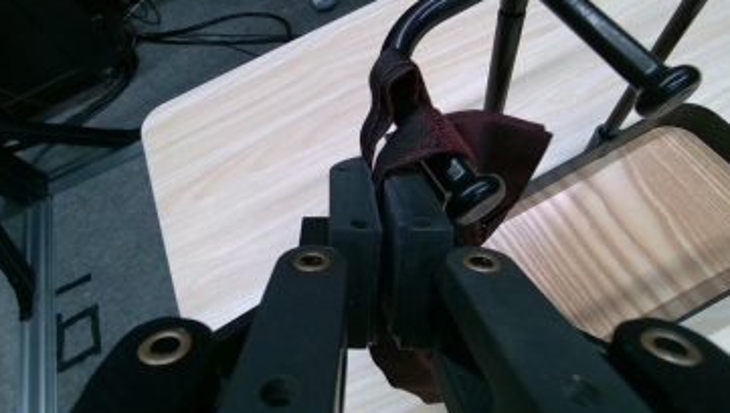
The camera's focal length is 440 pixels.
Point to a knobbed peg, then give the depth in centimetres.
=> (472, 195), 8.6 cm
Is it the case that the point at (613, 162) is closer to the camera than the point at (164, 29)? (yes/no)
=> yes
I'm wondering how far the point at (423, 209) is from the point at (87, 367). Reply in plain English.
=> Straight-line distance, the point at (87, 367) to the point at (423, 209): 112.1 cm.
